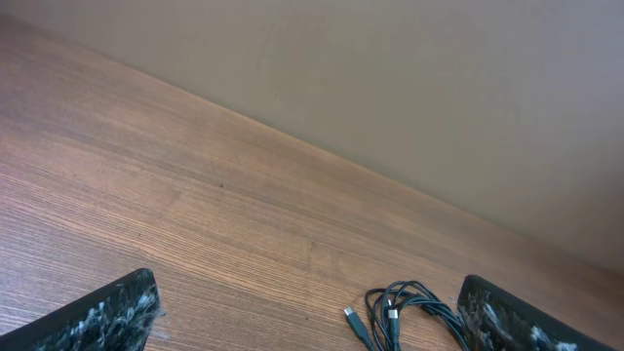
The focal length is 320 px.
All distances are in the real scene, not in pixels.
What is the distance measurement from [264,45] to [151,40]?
0.198 meters

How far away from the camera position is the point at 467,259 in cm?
52.4

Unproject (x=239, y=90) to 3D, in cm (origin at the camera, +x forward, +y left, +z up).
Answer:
(59.0, 13.7, 16.1)

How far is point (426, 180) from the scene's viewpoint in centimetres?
67.9

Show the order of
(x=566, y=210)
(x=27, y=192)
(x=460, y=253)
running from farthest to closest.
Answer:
(x=566, y=210) → (x=460, y=253) → (x=27, y=192)

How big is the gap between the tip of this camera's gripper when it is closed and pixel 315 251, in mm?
287

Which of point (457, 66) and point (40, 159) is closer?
point (40, 159)

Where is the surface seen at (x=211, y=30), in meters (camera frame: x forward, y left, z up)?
(0.539, 0.174, 0.250)

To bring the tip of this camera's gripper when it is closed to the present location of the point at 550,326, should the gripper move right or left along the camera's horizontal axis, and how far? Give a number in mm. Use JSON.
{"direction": "right", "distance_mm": 49}

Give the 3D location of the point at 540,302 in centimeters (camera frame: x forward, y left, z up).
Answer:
(51.2, -37.3, -20.7)

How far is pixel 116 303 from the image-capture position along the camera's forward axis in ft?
0.249

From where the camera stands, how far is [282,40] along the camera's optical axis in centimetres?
54.6

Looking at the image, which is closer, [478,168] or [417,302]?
[417,302]

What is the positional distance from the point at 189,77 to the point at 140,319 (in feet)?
1.866

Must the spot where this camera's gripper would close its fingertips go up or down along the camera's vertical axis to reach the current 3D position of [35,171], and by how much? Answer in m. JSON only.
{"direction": "up", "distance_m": 0.039}

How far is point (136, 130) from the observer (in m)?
0.419

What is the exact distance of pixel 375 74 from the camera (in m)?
0.572

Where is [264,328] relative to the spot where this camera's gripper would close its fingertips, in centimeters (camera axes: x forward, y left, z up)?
(17.3, 4.0, -9.6)

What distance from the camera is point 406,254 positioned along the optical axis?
0.456m

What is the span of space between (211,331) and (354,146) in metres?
0.466

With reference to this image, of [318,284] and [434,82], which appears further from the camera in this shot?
[434,82]

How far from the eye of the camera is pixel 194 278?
0.278 metres

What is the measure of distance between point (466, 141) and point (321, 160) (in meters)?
0.300

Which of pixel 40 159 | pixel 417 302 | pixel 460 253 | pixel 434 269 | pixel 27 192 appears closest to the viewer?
pixel 27 192

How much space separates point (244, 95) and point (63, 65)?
27.5cm

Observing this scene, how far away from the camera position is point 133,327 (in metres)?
0.084

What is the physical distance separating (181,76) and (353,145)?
0.351m
